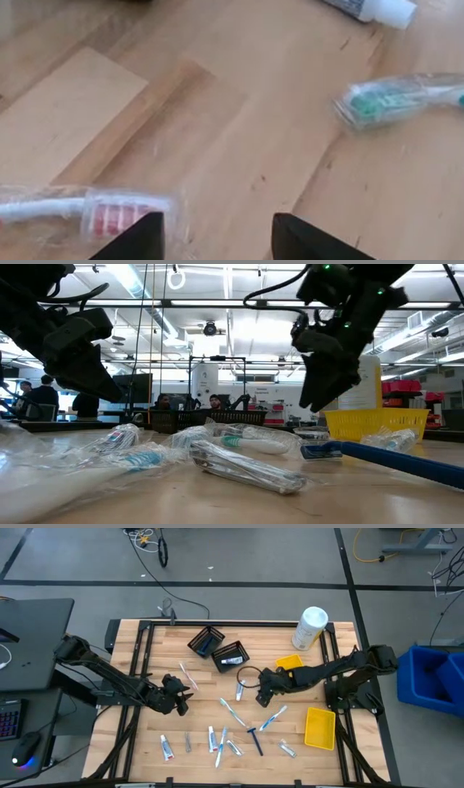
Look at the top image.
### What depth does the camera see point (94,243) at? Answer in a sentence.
Point (94,243) sits about 15.2 cm away.

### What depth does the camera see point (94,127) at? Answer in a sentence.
Point (94,127) sits about 18.9 cm away.

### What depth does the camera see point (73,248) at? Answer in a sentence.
Point (73,248) sits about 15.3 cm away.

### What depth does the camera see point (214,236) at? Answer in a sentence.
Point (214,236) sits about 17.1 cm away.

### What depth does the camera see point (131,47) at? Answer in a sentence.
Point (131,47) sits about 22.2 cm away.

